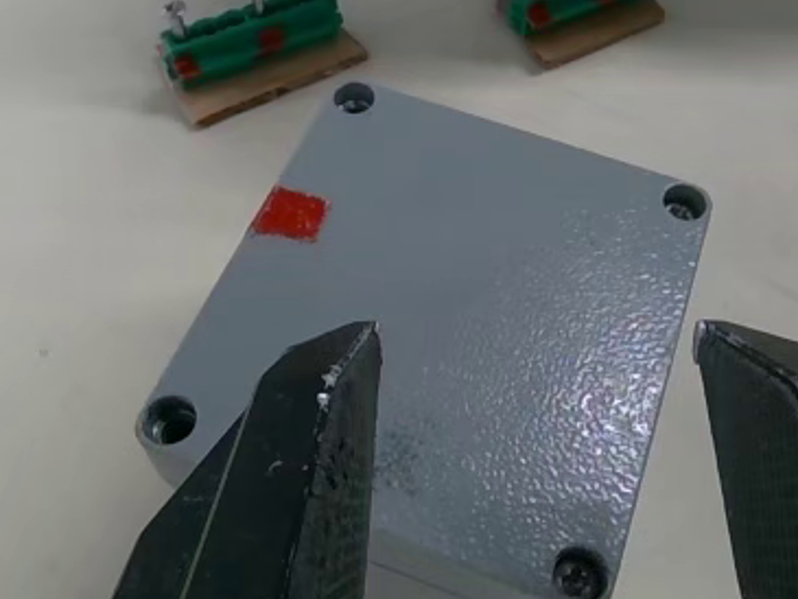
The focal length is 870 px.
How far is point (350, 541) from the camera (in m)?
0.080
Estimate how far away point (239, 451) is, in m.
0.070
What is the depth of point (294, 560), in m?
0.060
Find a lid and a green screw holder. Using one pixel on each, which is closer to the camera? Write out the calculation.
Lid: pixel (477, 302), depth ≈ 13.6 cm
Green screw holder: pixel (248, 38), depth ≈ 22.2 cm
Comparison: 13.6 < 22.2
Closer: lid
